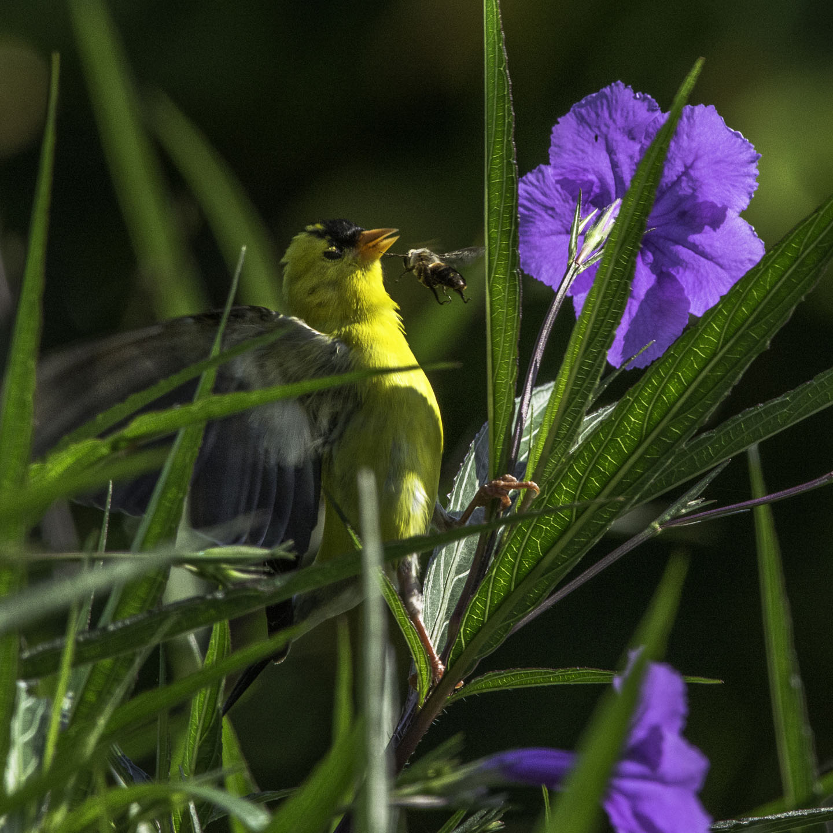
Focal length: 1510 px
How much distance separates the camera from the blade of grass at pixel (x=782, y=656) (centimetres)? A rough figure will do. 34
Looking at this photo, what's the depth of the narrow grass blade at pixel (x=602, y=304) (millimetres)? 379
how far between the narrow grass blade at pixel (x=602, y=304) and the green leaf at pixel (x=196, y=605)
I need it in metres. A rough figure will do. 0.13
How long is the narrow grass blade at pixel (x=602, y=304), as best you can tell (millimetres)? 114
